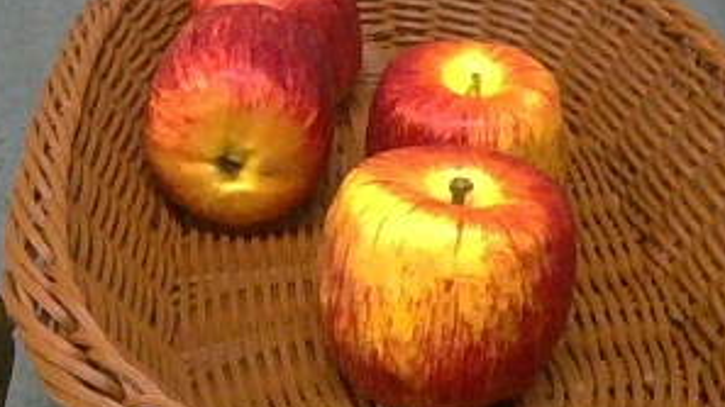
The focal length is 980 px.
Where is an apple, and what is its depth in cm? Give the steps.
Position in the image: (447, 269)
Edges: (321, 280), (574, 280)
Apparent span = 574 - 321 = 253 px
Real span ~ 6.3 cm
Depth = focal length * real span / apparent span = 980 * 6.3 / 253 = 24.4 cm
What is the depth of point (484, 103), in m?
0.304
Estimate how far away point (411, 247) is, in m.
0.231
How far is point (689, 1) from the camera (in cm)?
56.5
